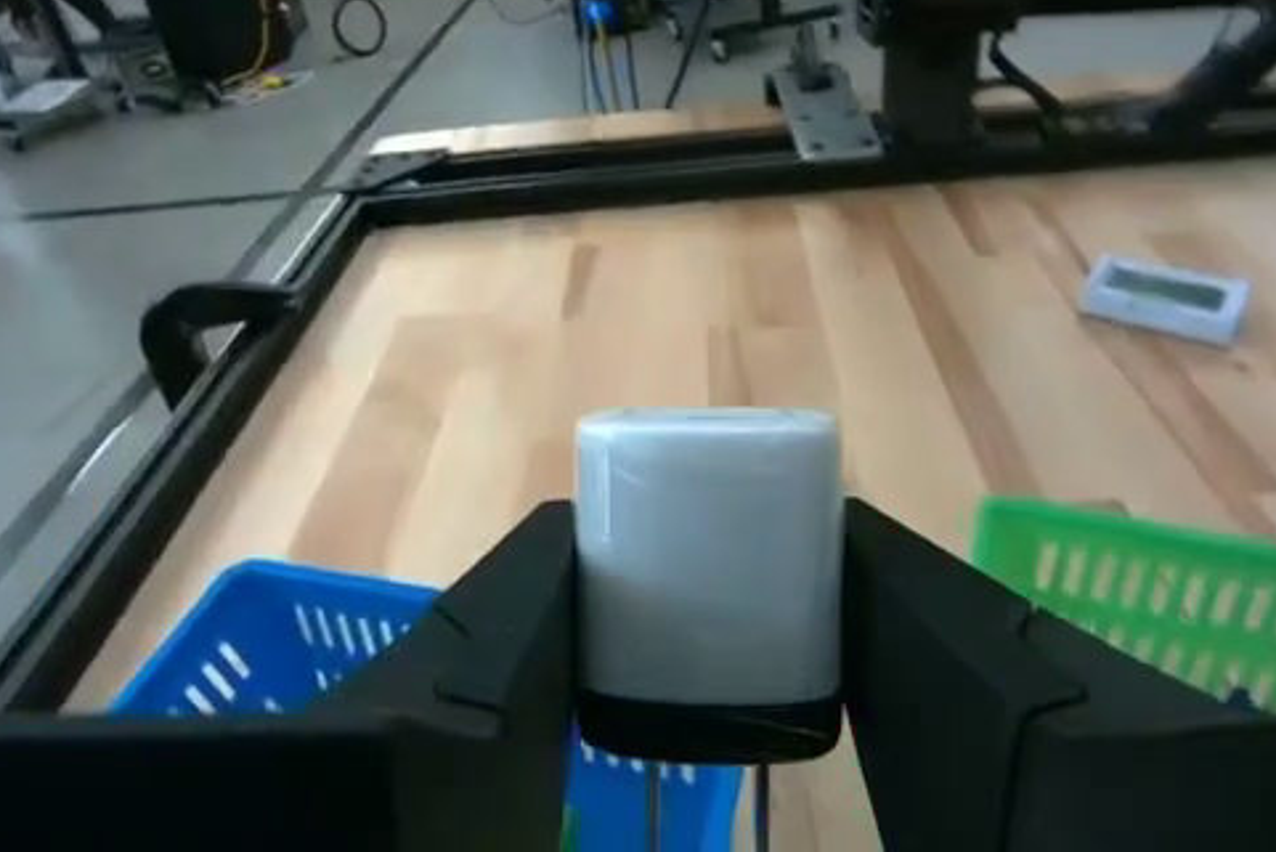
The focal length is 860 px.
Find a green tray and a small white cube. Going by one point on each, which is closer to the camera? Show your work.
Green tray: at (1221, 614), depth ≈ 21.9 cm
Small white cube: at (709, 548), depth ≈ 8.5 cm
Compare the depths: 8.5 < 21.9
Answer: small white cube
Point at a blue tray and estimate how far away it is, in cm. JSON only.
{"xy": [293, 670], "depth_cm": 24.3}
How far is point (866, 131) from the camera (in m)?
0.539
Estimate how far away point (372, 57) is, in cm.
407.7
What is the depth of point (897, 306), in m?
0.418
